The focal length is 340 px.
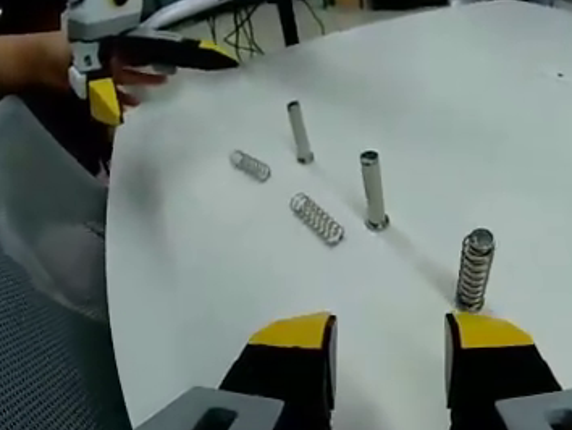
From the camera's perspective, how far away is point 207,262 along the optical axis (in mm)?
255

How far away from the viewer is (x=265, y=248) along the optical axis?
25.1 cm

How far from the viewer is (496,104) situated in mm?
320

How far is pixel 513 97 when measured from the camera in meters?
0.324

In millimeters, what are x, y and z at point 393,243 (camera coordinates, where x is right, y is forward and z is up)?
(71, 221, -20)

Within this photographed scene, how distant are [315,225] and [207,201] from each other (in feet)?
0.384

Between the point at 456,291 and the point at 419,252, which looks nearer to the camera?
the point at 456,291

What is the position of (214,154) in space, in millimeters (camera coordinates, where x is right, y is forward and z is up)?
(-83, 381, 66)

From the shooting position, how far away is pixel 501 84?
0.354 meters

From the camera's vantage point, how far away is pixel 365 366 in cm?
16.5

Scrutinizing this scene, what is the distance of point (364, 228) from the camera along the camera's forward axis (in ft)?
0.781

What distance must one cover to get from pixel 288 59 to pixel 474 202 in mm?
505

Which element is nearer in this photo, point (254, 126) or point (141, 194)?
point (141, 194)

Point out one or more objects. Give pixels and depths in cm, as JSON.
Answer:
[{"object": "spring-bearing pin", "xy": [474, 265], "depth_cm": 14.2}]

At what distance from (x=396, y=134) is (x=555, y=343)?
0.807 feet

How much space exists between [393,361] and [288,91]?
409 millimetres

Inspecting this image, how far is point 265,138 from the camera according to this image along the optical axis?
37.9cm
